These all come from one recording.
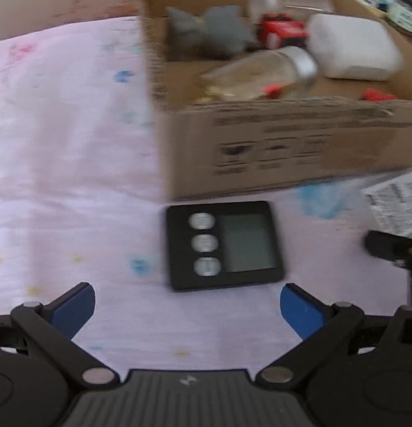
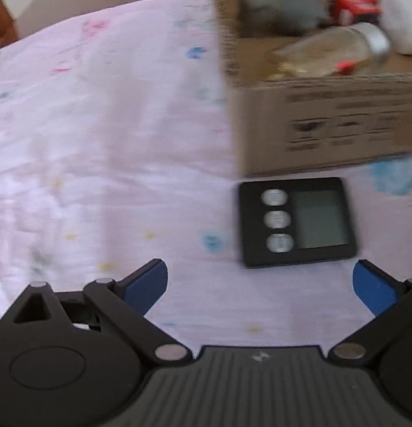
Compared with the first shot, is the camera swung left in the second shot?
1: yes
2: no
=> 1
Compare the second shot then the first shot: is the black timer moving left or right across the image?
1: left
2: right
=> 1
